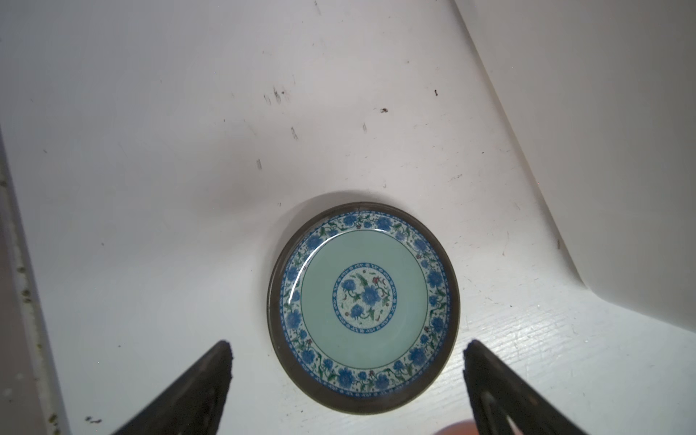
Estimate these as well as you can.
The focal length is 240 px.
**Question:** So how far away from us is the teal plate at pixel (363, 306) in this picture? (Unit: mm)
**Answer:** 207 mm

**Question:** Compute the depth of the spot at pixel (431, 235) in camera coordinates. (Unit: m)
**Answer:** 0.196 m

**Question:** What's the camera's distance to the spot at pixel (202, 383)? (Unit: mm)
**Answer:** 75 mm

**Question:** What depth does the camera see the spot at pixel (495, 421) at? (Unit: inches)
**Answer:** 3.1 in

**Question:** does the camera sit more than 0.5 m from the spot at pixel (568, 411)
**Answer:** No

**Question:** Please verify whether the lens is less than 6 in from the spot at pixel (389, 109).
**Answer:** No

